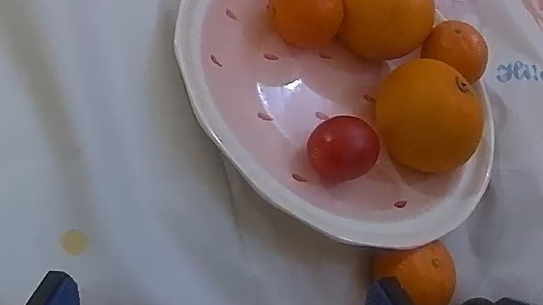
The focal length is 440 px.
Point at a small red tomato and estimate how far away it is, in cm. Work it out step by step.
Position in the image: (343, 146)
Opposite edges: (333, 117), (353, 178)
Apparent size = √((353 − 333)² + (178 − 117)²) = 64 px
Physical size ≈ 3.1 cm
Depth = focal length × physical size / apparent size = 440 × 3.1 / 64 = 21.3 cm
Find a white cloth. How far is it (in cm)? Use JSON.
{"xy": [24, 110], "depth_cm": 17.7}
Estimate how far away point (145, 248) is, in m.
0.176
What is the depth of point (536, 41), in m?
0.281
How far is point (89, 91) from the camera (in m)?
0.186
